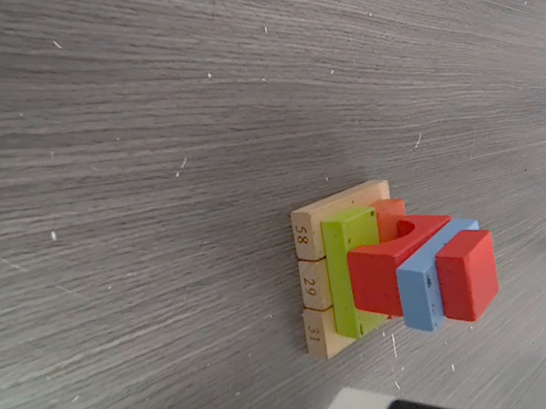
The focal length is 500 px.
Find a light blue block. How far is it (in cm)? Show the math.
Location: (420, 296)
Endpoints: (409, 326), (447, 224)
Size in the image = sqrt((447 - 409)^2 + (326 - 224)^2) = 109 px
Real size ≈ 5.3 cm
Distance = focal length * real size / size in the image = 500 * 5.3 / 109 = 24.3 cm
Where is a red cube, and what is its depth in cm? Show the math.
Location: (470, 286)
Endpoints: (461, 232), (474, 321)
Size in the image = sqrt((474 - 461)^2 + (321 - 232)^2) = 90 px
Real size ≈ 3.8 cm
Distance = focal length * real size / size in the image = 500 * 3.8 / 90 = 21.1 cm
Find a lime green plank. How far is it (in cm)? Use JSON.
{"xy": [351, 231], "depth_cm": 25.4}
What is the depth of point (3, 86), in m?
0.163
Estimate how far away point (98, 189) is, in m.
0.186
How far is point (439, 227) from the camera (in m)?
0.255
